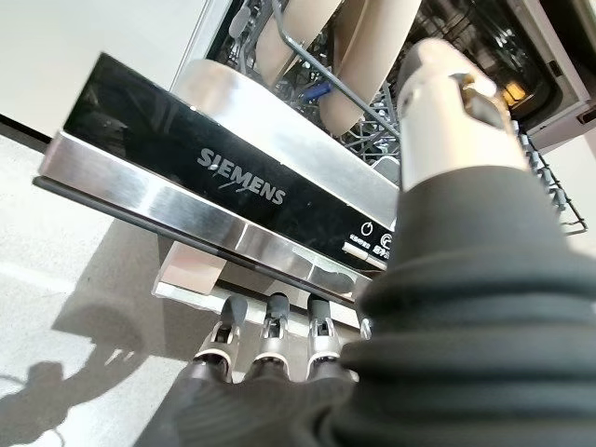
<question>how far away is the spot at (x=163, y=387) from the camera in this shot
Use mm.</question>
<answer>548mm from the camera.</answer>
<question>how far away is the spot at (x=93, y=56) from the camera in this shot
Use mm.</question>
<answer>428mm from the camera.</answer>
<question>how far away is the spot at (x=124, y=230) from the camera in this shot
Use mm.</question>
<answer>609mm from the camera.</answer>
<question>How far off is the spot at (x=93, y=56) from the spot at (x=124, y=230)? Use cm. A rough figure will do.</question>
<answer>Looks like 32cm.</answer>
